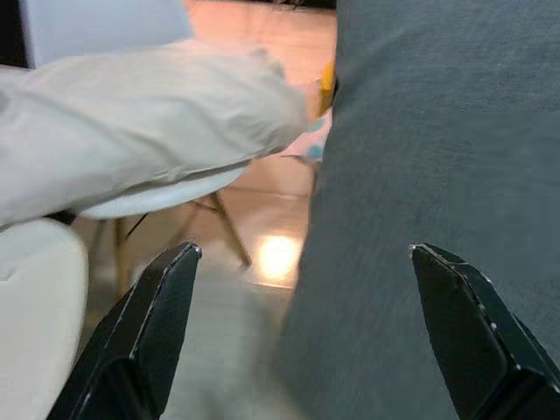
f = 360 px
please estimate depth for pixel (111,108)
Options: 42.4 inches | 23.2 inches
-> 23.2 inches
How far into the scene is pixel (483,401), counting from the camera?
Options: 2.9 inches | 13.4 inches | 6.2 inches | 28.7 inches
-> 2.9 inches
Pixel (171,331) is it farther from camera than pixel (176,50)?
Options: No | Yes
-> No
